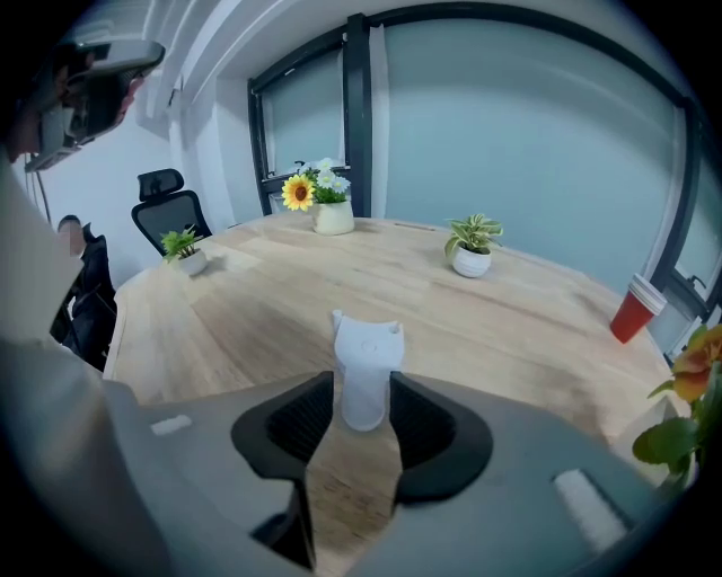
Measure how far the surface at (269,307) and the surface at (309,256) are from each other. about 14.4 centimeters
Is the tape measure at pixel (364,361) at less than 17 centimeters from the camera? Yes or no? yes
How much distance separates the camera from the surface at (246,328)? about 16.5 centimeters
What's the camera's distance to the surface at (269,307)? about 19.4 centimeters
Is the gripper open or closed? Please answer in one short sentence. The gripper is open, with its jaws apart.
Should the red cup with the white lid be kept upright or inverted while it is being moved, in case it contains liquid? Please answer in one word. Upright
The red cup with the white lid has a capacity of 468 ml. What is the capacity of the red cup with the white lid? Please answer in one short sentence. The capacity of the red cup is 468 ml.
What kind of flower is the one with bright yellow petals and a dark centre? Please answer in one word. Sunflower
